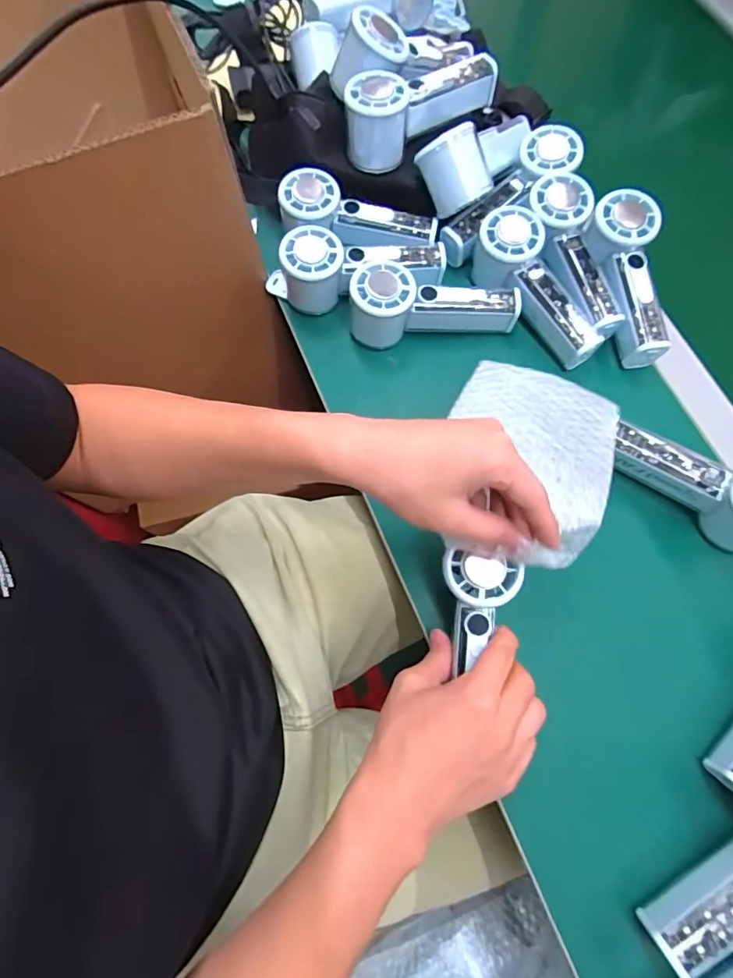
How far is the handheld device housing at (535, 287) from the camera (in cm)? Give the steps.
Endpoints: (487, 214), (568, 370)
Real size ≈ 16.3 cm
Size in the image = √((568 - 487)² + (370 - 214)²) = 176 px
Focal length ≈ 490 px
Depth = focal length · real size / size in the image = 490 · 16.3 / 176 = 45.4 cm
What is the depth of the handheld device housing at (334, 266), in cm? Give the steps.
Endpoints: (278, 254), (442, 278)
Real size ≈ 15.7 cm
Size in the image = √((442 - 278)² + (278 - 254)²) = 166 px
Depth = focal length · real size / size in the image = 490 · 15.7 / 166 = 46.3 cm
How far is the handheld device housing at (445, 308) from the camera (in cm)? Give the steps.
Endpoints: (350, 307), (521, 301)
Real size ≈ 15.8 cm
Size in the image = √((521 - 350)² + (307 - 301)²) = 171 px
Depth = focal length · real size / size in the image = 490 · 15.8 / 171 = 45.3 cm
